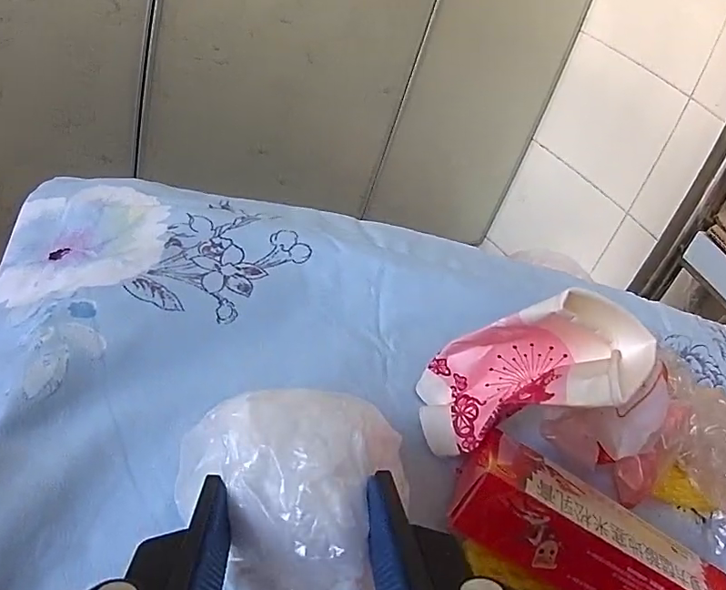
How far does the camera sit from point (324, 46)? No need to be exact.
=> ~69 cm
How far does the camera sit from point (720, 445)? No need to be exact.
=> ~21 cm
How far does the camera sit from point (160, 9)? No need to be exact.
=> ~53 cm
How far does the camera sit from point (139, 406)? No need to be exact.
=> ~18 cm
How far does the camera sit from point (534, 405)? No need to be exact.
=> ~20 cm
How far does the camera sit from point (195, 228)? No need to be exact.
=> ~24 cm
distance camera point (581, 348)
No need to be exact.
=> ~18 cm
